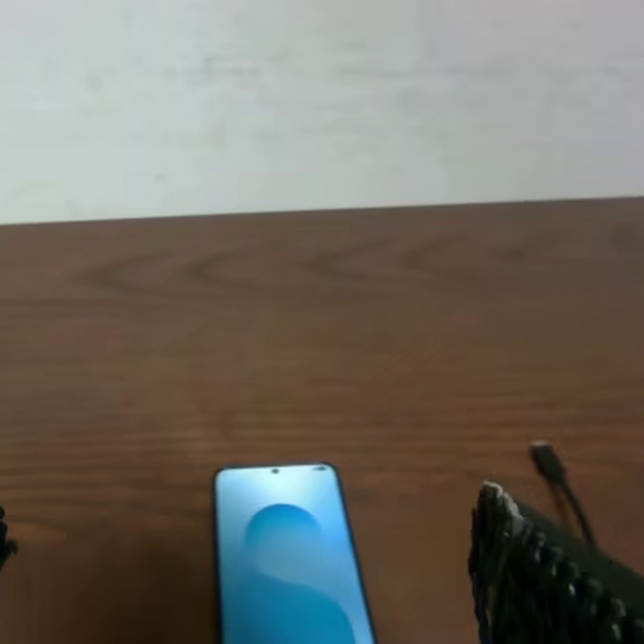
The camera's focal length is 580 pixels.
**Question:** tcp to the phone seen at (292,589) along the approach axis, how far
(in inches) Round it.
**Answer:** 5 in or so.

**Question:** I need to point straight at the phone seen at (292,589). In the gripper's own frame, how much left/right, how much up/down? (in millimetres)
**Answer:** You'd move 26 mm to the right and 178 mm down.

